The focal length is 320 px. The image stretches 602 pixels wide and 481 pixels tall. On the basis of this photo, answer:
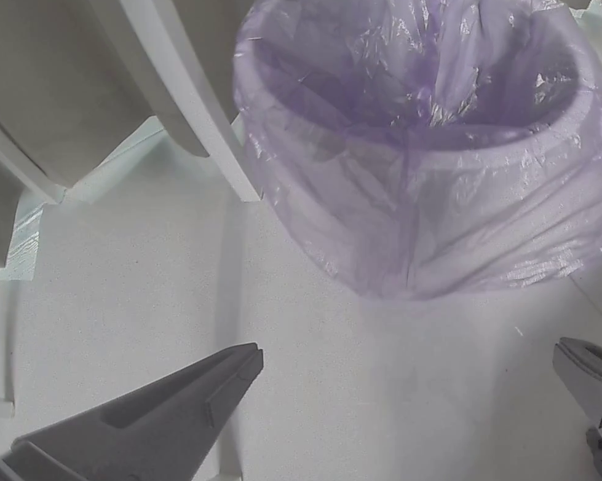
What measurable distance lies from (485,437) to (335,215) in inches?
10.94

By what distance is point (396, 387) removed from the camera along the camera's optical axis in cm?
29.7

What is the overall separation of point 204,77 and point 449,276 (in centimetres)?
25.4

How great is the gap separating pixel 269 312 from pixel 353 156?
26.1cm

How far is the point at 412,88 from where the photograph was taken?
0.27m

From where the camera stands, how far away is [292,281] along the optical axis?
1.200 feet

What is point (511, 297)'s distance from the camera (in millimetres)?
301

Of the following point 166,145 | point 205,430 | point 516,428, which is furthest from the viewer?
point 166,145

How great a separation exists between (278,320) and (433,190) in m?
0.26

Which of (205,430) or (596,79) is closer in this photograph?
(205,430)

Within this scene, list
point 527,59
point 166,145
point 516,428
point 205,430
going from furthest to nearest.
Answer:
point 166,145, point 516,428, point 527,59, point 205,430

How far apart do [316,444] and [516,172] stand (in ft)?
1.00

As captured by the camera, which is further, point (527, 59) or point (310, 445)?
point (310, 445)

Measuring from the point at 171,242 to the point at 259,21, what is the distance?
317 mm

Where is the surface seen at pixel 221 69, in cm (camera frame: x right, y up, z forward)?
(-11.5, 21.6, 39.1)

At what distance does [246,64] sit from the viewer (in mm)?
160

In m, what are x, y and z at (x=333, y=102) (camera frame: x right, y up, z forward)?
(0.022, 0.107, 0.234)

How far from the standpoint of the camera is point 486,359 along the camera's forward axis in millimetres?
283

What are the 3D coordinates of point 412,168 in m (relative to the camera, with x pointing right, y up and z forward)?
(0.044, 0.029, 0.121)

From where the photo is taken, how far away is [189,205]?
0.44m

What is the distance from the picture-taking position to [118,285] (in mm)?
420

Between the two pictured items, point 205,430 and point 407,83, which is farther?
point 407,83

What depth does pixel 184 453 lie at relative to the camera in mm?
74
